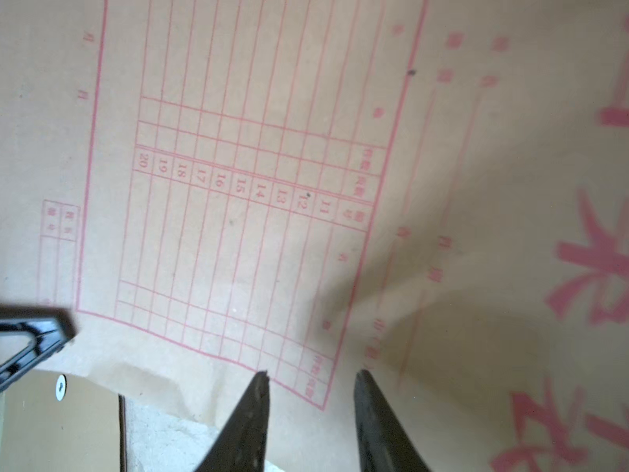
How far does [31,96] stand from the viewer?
0.422 ft

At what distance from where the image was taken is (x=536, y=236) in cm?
9.5

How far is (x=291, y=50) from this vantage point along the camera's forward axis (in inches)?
4.21

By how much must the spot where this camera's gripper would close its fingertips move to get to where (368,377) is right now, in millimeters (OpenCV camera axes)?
(19, -7, -8)

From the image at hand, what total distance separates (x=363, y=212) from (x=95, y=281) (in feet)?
0.462

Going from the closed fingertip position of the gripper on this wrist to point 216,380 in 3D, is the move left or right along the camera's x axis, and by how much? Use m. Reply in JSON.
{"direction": "left", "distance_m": 0.050}

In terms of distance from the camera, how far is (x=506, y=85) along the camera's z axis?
0.307 feet

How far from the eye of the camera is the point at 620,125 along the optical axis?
84mm

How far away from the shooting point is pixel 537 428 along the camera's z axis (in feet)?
0.314

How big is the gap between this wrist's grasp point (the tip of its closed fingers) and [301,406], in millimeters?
43

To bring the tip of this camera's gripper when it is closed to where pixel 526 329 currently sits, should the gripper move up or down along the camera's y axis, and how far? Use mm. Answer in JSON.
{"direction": "up", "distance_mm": 19}

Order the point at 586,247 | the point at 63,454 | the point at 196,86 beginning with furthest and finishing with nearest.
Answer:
1. the point at 63,454
2. the point at 196,86
3. the point at 586,247

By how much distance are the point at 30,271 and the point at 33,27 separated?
0.364 feet

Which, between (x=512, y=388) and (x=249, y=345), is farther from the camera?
(x=249, y=345)

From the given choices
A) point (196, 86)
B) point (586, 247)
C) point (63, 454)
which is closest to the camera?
point (586, 247)

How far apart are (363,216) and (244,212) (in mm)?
54

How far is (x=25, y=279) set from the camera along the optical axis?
5.15 inches

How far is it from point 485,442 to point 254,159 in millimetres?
140

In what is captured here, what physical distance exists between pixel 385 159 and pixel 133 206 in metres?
0.122

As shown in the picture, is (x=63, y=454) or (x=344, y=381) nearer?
(x=344, y=381)

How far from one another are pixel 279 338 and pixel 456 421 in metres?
0.080

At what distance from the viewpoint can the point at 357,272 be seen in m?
0.115

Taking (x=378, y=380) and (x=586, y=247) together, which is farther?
(x=378, y=380)

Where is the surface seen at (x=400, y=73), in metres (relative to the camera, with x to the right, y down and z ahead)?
(0.032, -0.057, 0.100)

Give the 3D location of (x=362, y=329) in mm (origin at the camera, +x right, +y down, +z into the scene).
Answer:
(21, 39, 119)

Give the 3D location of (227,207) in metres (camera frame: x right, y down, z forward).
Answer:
(-0.041, -0.012, 0.123)

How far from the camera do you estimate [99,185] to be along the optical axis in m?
0.131
